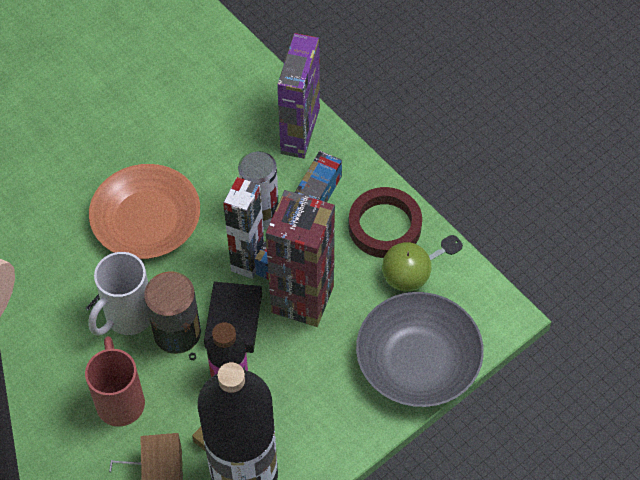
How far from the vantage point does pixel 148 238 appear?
2042 mm

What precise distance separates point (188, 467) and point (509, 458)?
1128 millimetres

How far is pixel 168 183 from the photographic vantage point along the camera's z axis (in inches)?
81.87

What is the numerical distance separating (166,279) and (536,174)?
4.906 ft

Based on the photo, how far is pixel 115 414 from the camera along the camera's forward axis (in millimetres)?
1863

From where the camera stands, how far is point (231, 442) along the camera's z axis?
1.653 metres

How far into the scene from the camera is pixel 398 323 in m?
1.964

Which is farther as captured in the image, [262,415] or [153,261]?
[153,261]

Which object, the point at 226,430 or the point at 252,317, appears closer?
the point at 226,430

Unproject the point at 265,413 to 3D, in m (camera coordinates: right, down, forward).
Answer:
(-0.063, 0.202, 1.648)

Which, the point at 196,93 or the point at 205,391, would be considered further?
the point at 196,93

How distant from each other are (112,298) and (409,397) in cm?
41.7

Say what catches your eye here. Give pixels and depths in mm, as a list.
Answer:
- box (235, 310): 1958 mm

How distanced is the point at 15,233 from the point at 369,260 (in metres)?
0.513

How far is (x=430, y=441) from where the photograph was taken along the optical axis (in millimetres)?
2861

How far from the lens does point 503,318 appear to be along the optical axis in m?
1.979

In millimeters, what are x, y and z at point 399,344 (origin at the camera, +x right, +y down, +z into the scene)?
(110, 144, 1955)

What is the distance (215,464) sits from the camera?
1.741 metres
